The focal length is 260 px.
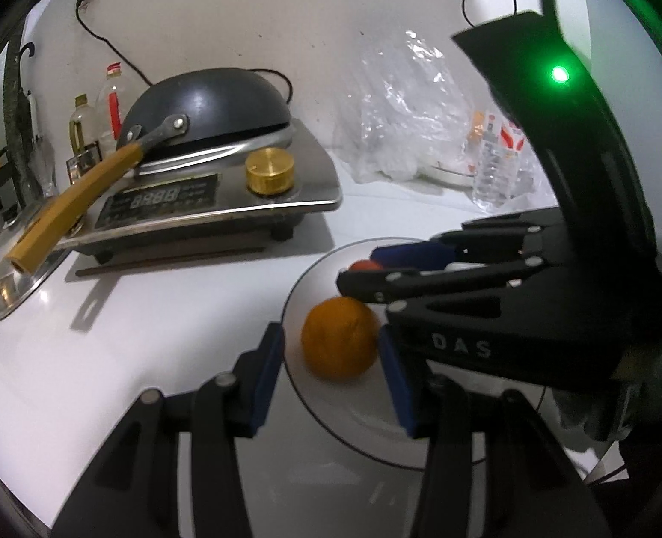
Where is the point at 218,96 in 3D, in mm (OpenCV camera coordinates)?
(-142, -218, 258)

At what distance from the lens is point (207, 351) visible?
0.16 metres

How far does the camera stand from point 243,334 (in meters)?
0.17

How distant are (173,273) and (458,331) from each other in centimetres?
24.1

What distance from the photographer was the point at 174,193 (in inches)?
7.53

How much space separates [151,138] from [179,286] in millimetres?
172

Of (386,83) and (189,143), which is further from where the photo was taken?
(386,83)

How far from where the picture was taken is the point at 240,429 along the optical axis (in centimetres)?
6.3

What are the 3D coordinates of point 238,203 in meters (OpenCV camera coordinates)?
(-0.071, -0.050, 0.189)

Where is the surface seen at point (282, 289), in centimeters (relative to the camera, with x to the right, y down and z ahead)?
(-4.0, 1.7, 21.2)

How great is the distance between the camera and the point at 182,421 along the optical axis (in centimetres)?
6.2

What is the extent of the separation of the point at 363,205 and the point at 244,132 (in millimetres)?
182

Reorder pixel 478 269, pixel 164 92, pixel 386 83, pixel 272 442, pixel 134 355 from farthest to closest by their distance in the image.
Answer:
1. pixel 386 83
2. pixel 164 92
3. pixel 134 355
4. pixel 272 442
5. pixel 478 269

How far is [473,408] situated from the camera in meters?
0.07

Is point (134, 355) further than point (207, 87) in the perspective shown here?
No

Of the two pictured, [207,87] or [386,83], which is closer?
[207,87]

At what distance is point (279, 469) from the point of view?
10.5 centimetres

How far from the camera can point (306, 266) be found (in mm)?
236

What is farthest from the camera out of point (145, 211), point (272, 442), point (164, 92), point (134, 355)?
point (164, 92)

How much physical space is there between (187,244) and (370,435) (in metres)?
0.23

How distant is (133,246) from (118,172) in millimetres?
78

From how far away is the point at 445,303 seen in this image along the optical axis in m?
0.08
